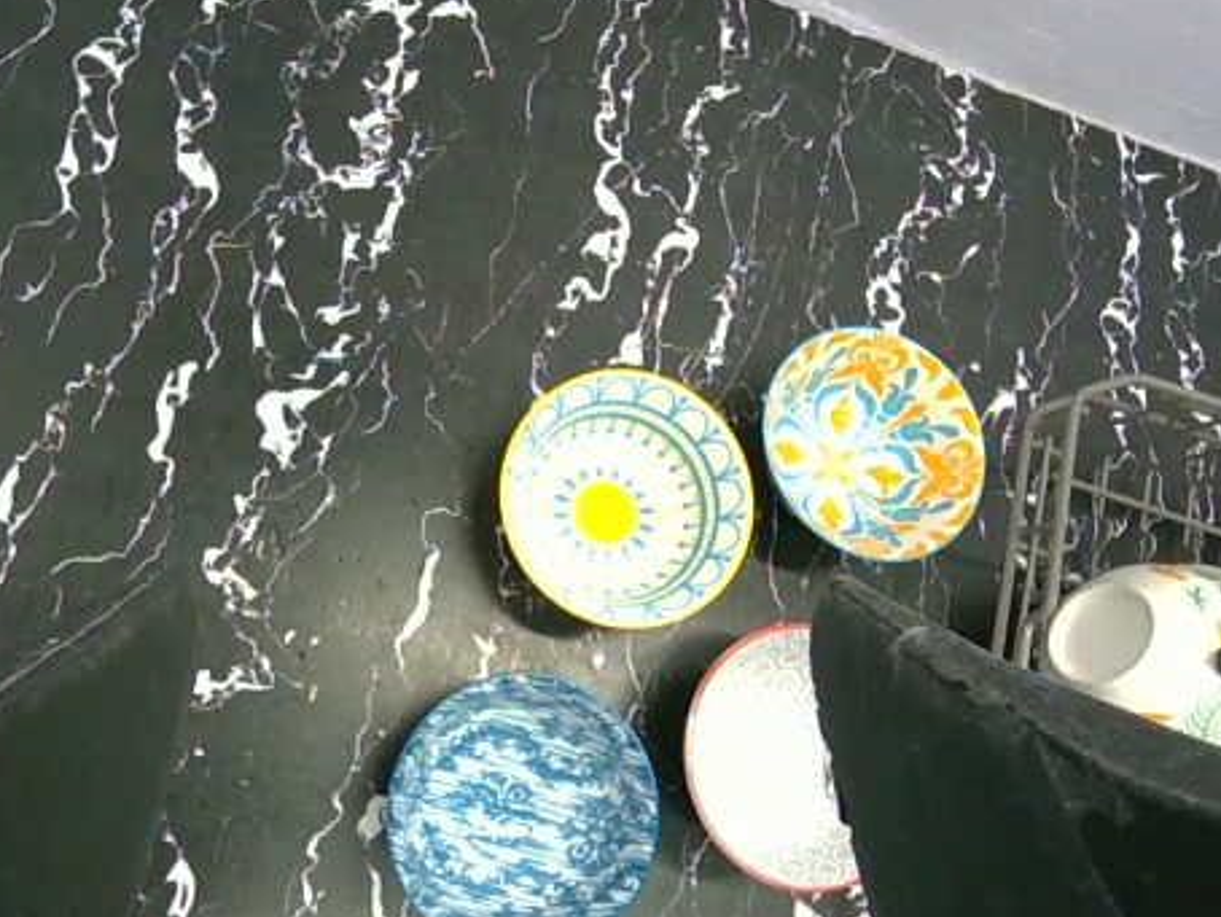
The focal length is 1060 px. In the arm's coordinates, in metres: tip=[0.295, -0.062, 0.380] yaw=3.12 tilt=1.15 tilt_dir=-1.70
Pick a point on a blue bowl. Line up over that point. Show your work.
Blue bowl: at (523, 789)
Spot straight below the gripper: (331, 699)
Gap right in the picture ≈ 0.090 m
Gap up in the picture ≈ -0.040 m
Picture right, in the arm's axes = (cos(yaw), sin(yaw)) = (cos(3.12), sin(3.12)) = (-1.000, 0.022)
Picture up, in the arm's axes = (-sin(yaw), cos(yaw)) = (-0.022, -1.000)
Move = gap right × picture right + gap up × picture up = 0.090 × (-1.000, 0.022) + (-0.040) × (-0.022, -1.000) = (-0.089, 0.042) m
New position = tip + move = (0.295, -0.062) + (-0.089, 0.042) = (0.206, -0.020) m
Distance to move = √((-0.089)² + 0.042²) = 0.098 m
Lined up before moving (within 0.02 m)? 0.098 ≥ 0.02, so no
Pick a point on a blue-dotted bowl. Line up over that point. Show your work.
Blue-dotted bowl: at (625, 469)
Spot straight below the gripper: (331, 699)
Gap right in the picture ≈ 0.140 m
Gap up in the picture ≈ 0.116 m
Picture right, in the arm's axes = (cos(yaw), sin(yaw)) = (cos(3.12), sin(3.12)) = (-1.000, 0.022)
Picture up, in the arm's axes = (-sin(yaw), cos(yaw)) = (-0.022, -1.000)
Move = gap right × picture right + gap up × picture up = 0.140 × (-1.000, 0.022) + 0.116 × (-0.022, -1.000) = (-0.143, -0.113) m
New position = tip + move = (0.295, -0.062) + (-0.143, -0.113) = (0.152, -0.175) m
Distance to move = √((-0.143)² + (-0.113)²) = 0.182 m
Lined up before moving (within 0.02 m)? 0.182 ≥ 0.02, so no
